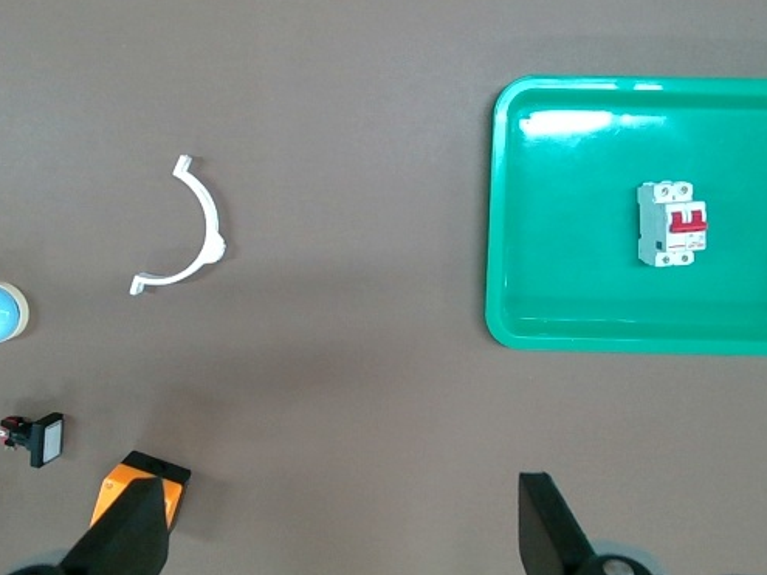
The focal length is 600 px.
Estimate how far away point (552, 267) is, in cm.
60.9
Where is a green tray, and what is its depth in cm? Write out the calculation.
Location: (761, 144)
Edge pixels: (666, 352), (671, 78)
Size in the image = sqrt((671 - 666)^2 + (352 - 78)^2) = 274 px
Physical size: about 26.4 cm
Distance from the camera = focal length * physical size / size in the image = 600 * 26.4 / 274 = 57.8 cm
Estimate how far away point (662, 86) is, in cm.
55.6
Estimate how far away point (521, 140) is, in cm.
59.0
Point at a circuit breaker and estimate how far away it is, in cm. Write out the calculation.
Location: (673, 217)
Edge pixels: (671, 181), (674, 265)
Size in the image = sqrt((674 - 671)^2 + (265 - 181)^2) = 84 px
Physical size: about 7.8 cm
Distance from the camera = focal length * physical size / size in the image = 600 * 7.8 / 84 = 55.7 cm
